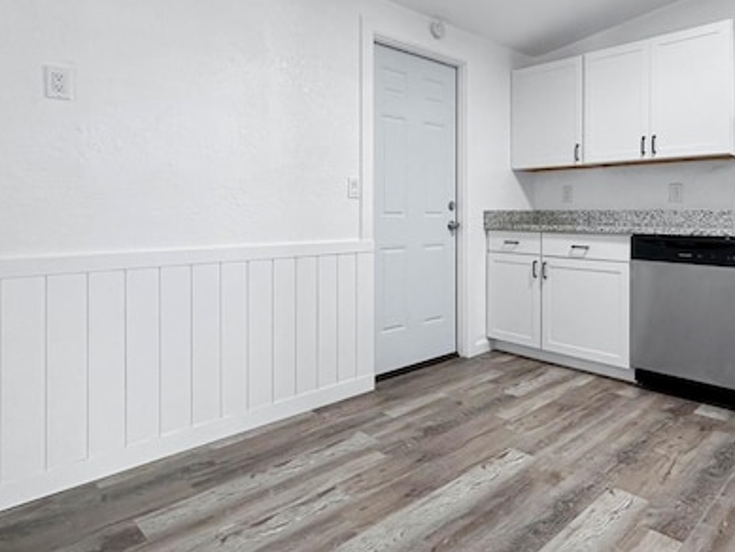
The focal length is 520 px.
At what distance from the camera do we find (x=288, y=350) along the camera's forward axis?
2.81 metres

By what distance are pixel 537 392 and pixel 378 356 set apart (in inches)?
38.8

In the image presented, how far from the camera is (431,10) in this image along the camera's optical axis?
10.3ft

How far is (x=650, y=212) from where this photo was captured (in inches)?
128

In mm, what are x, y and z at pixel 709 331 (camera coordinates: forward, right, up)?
(2566, 1840, -301)

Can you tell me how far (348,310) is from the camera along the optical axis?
303 cm

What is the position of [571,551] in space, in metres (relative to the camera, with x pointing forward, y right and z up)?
(1.62, 0.64, -0.84)

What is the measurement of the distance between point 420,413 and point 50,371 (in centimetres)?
159

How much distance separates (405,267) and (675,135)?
6.16 ft

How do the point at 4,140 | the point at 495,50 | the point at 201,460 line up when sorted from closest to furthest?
1. the point at 4,140
2. the point at 201,460
3. the point at 495,50

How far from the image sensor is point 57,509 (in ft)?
7.06

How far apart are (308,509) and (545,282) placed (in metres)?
2.11

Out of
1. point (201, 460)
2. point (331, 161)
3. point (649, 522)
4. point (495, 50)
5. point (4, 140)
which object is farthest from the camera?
point (495, 50)

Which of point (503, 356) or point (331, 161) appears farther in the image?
point (503, 356)

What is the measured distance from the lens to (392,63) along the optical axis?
316 cm

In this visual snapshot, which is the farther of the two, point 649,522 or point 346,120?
point 346,120

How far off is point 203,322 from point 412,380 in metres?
1.35

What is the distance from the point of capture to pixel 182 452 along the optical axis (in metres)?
2.53

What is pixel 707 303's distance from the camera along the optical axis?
8.40 feet

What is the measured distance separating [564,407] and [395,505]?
1216 millimetres

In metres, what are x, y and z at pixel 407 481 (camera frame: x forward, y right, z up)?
(2.11, 0.18, -0.78)

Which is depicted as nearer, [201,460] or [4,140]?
[4,140]

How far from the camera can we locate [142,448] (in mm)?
2432
